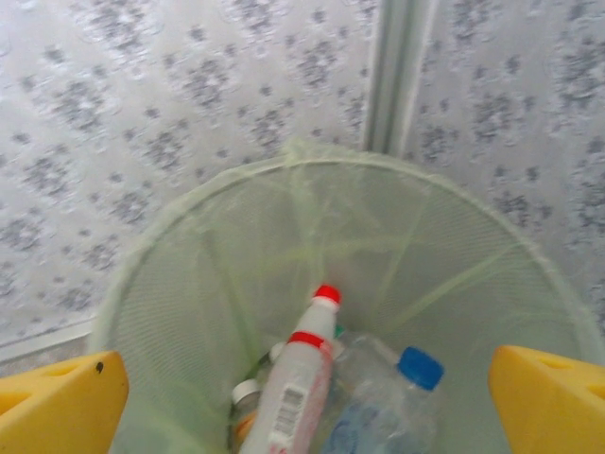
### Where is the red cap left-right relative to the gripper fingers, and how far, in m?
0.025 m right

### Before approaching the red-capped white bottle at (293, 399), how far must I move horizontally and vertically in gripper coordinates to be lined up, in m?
0.009 m left; 0.185 m down

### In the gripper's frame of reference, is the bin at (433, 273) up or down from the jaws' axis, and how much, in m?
0.097 m down

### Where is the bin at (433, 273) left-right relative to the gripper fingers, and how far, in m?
0.110 m right

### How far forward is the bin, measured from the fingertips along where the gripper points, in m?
0.196 m

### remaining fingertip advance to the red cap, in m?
0.248 m

